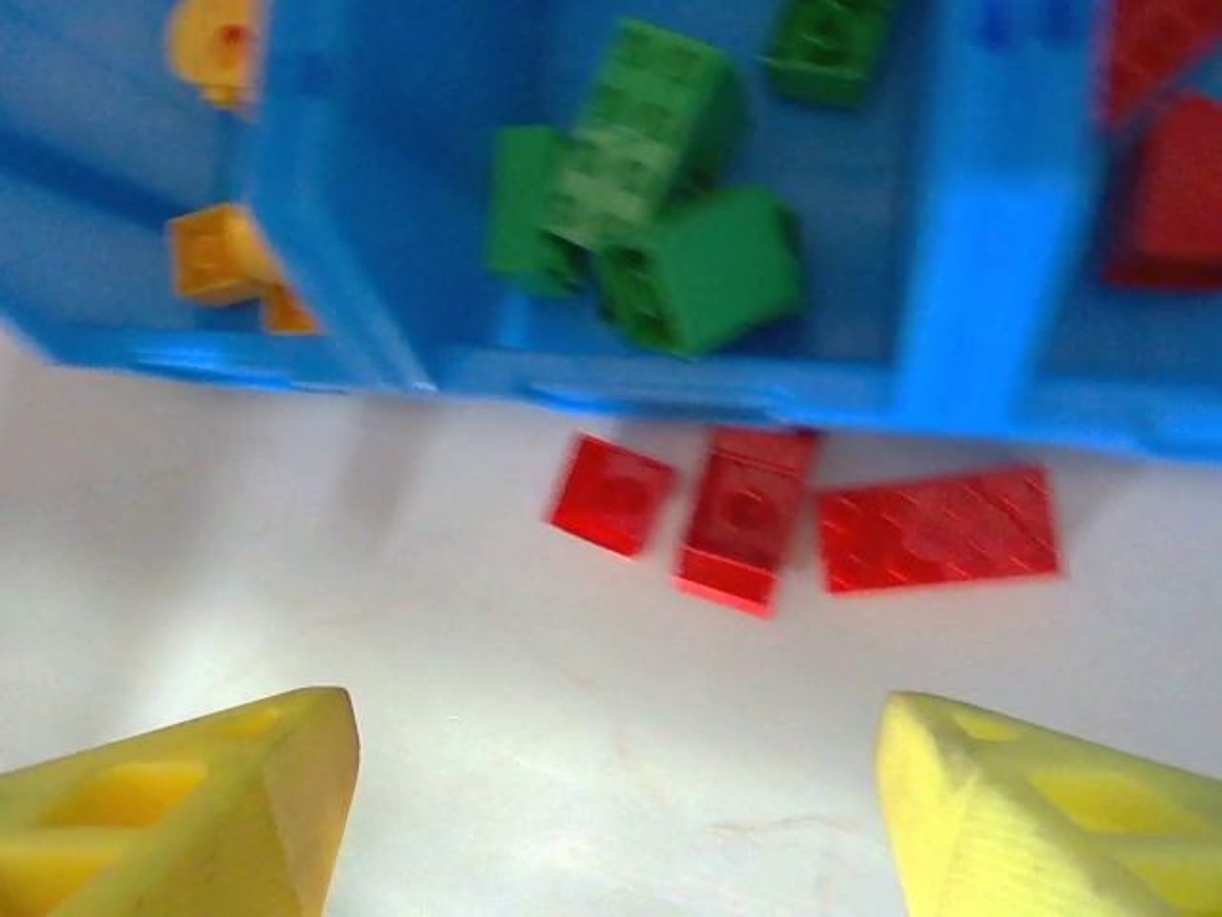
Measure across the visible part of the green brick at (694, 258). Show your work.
Actual size: about 3.6 cm
Edges: (672, 211), (732, 339)
Apparent size = sqrt((732 - 672)^2 + (339 - 211)^2) = 141 px
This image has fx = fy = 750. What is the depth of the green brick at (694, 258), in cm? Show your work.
Distance = focal length * actual size / apparent size = 750 * 3.6 / 141 = 19.1 cm
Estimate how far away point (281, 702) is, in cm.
8.6
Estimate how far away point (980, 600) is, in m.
0.224
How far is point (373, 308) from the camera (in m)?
0.195
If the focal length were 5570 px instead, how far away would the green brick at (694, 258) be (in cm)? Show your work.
Distance = focal length * actual size / apparent size = 5570 * 3.6 / 141 = 142.2 cm
